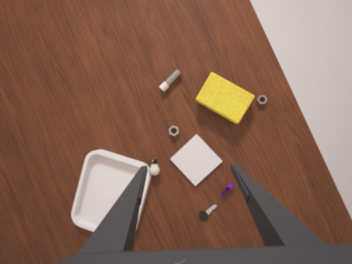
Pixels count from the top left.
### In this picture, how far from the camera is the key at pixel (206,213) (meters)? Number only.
0.397

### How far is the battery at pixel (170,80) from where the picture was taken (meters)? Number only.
0.385

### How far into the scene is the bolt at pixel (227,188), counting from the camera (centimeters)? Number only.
38.3

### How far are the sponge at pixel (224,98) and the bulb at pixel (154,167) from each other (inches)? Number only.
7.6

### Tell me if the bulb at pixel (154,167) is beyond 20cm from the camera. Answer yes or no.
Yes

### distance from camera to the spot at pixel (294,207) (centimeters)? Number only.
37.6

